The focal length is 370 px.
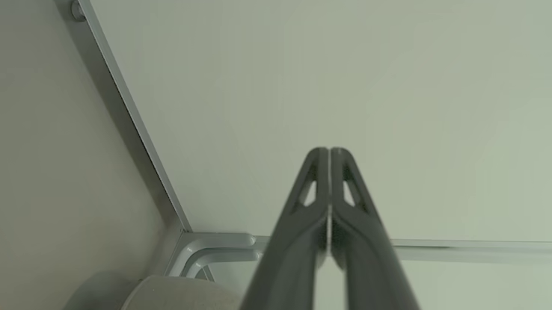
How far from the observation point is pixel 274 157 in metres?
0.72

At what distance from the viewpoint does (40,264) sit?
0.61 meters

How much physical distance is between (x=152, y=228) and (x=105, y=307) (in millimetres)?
228

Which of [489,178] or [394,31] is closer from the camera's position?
[394,31]

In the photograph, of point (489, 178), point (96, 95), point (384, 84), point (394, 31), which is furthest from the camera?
point (96, 95)

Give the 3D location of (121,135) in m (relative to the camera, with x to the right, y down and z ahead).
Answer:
(-0.319, -0.042, 0.796)

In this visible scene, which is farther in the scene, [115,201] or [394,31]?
[115,201]

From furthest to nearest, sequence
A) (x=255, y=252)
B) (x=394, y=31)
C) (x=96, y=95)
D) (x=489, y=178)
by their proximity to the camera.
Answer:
(x=255, y=252), (x=96, y=95), (x=489, y=178), (x=394, y=31)

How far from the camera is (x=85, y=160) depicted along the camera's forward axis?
0.70 meters

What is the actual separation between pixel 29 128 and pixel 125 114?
0.754 feet

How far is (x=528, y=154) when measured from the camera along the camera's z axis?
0.59 m

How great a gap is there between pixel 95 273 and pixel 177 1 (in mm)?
519

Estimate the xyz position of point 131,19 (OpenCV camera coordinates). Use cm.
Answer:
(-22.7, -21.5, 58.9)

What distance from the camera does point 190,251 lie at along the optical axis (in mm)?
936

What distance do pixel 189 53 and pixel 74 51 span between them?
22.1 cm

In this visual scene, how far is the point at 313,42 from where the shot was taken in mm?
553

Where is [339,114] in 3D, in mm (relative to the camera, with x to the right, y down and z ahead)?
(112, -71, 628)

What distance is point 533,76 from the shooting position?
1.647 ft

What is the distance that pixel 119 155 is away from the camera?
788 mm

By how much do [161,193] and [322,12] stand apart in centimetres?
62.4

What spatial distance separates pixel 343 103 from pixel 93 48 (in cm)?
47.8

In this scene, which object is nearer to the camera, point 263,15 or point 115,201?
point 263,15

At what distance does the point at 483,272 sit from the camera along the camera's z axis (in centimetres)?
81.5
